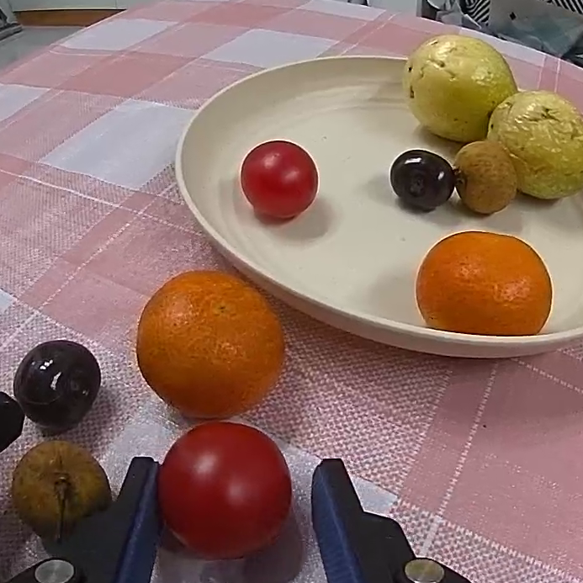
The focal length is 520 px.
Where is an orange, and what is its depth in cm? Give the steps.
Pixel: (209, 339)
Edge pixels: (156, 291), (263, 398)
Apparent size = sqrt((263 - 156)^2 + (398 - 291)^2) = 151 px
Physical size: about 3.9 cm
Depth = focal length * physical size / apparent size = 520 * 3.9 / 151 = 13.4 cm
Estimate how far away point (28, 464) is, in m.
0.117
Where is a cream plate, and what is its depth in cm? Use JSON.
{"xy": [345, 263], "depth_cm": 17.6}
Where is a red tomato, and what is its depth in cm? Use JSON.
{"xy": [223, 487], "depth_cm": 10.6}
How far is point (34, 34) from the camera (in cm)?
191.0
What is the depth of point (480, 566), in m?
0.113
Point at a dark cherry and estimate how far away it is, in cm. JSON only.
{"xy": [55, 389], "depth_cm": 13.5}
